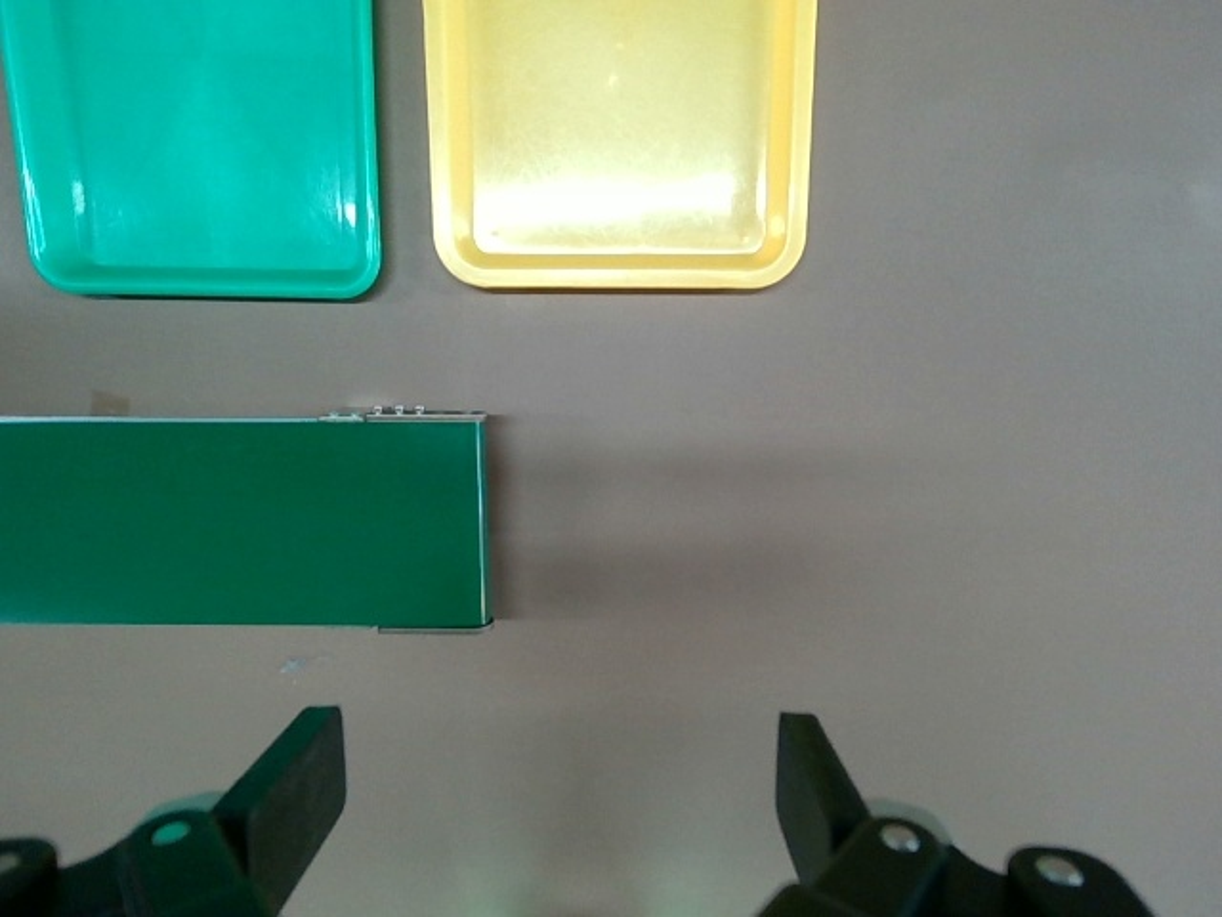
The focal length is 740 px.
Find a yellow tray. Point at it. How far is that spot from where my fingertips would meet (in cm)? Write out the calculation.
Where the fingertips would meet: pixel (567, 730), depth ≈ 16.4 cm
Yellow tray: pixel (611, 115), depth ≈ 53.1 cm
Forward = object depth - fingertip depth = 53.1 - 16.4 = 36.7 cm
Right of the fingertips ≈ 0.8 cm
Down from the fingertips ≈ -31.0 cm
Distance = √(forward² + right² + down²) = √(36.7² + 0.8² + (-31.0)²) = 48.0 cm
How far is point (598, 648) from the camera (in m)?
0.61
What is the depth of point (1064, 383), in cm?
56.9
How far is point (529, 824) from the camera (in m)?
0.65
